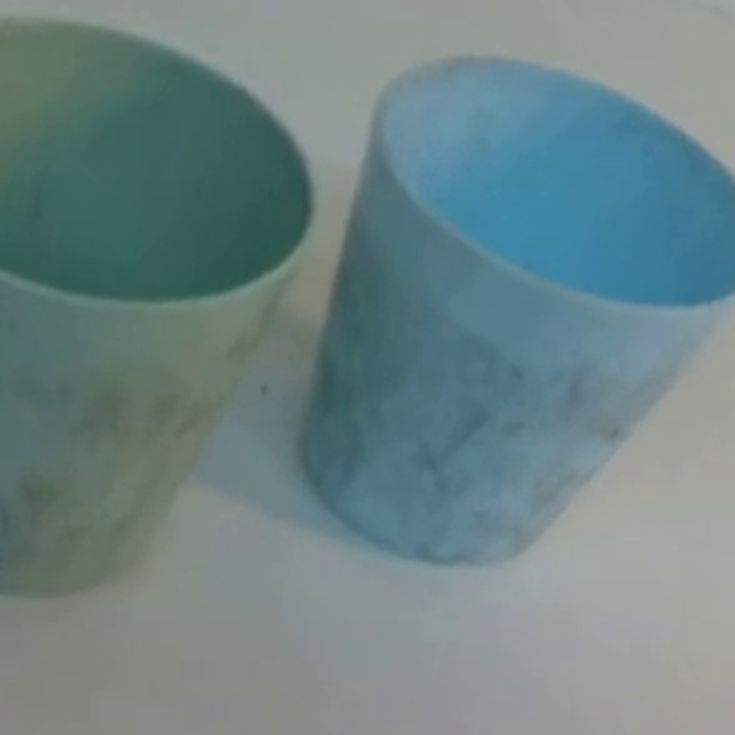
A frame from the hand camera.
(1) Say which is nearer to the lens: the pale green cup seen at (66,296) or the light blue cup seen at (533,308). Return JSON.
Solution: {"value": "pale green cup"}
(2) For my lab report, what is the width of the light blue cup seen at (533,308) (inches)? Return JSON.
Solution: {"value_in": 2.7}
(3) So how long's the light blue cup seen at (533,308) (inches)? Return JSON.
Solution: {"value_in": 4.1}
